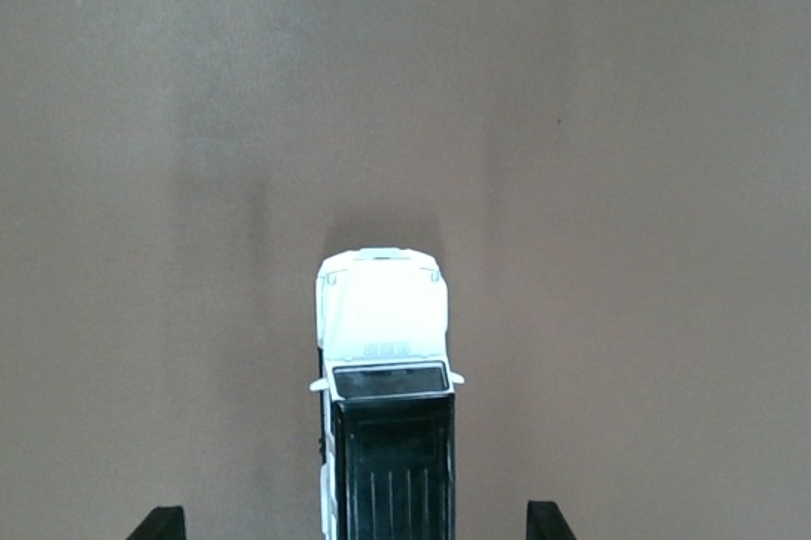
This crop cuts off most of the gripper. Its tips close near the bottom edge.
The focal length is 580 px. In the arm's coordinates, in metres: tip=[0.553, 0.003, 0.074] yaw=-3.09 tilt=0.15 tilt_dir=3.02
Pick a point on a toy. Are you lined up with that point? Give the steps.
Toy: pixel (383, 435)
Spot straight below the gripper: (351, 472)
Gap right in the picture ≈ 0.011 m
Gap up in the picture ≈ 0.012 m
Picture right, in the arm's axes = (cos(yaw), sin(yaw)) = (cos(-3.09), sin(-3.09)) = (-0.999, -0.052)
Picture up, in the arm's axes = (-sin(yaw), cos(yaw)) = (0.052, -0.999)
Move = gap right × picture right + gap up × picture up = 0.011 × (-0.999, -0.052) + 0.012 × (0.052, -0.999) = (-0.010, -0.013) m
Goal = tip + move = (0.553, 0.003) + (-0.010, -0.013) = (0.543, -0.010) m
Length of the move = √((-0.010)² + (-0.013)²) = 0.016 m
Lined up (within 0.02 m)? 0.016 < 0.02, so yes
